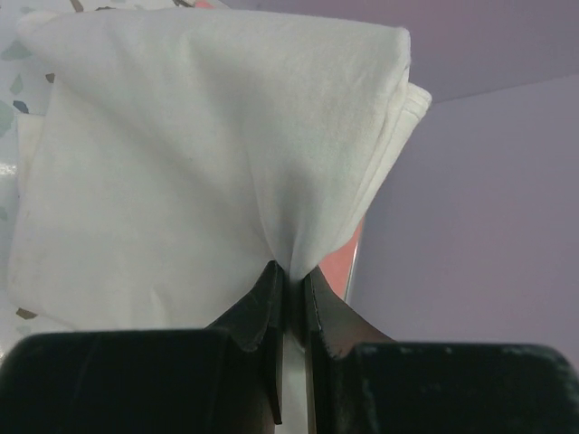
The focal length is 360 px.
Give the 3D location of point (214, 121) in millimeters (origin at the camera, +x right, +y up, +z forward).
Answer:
(-37, 46, 161)

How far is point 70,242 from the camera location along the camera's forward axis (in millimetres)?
204

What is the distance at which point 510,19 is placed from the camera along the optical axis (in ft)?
1.031

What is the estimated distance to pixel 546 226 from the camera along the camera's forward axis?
0.374 m

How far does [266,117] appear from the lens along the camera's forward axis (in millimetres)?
149

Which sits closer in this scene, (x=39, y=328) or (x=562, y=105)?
(x=39, y=328)

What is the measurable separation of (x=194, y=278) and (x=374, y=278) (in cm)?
37.7

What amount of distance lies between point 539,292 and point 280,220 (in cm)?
34.7

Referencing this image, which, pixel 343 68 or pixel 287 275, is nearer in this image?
pixel 287 275

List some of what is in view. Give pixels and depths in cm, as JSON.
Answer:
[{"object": "white t-shirt", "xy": [181, 154], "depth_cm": 16.8}]

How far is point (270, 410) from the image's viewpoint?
0.071m

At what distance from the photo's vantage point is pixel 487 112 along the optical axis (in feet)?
1.457

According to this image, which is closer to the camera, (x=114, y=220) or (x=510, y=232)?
(x=114, y=220)

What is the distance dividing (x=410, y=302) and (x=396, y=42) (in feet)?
1.298

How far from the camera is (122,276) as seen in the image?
0.200 m

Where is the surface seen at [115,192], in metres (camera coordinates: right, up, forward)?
(-0.099, 0.017, 0.193)

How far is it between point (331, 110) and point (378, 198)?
0.416m

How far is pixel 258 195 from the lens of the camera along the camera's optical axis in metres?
0.159
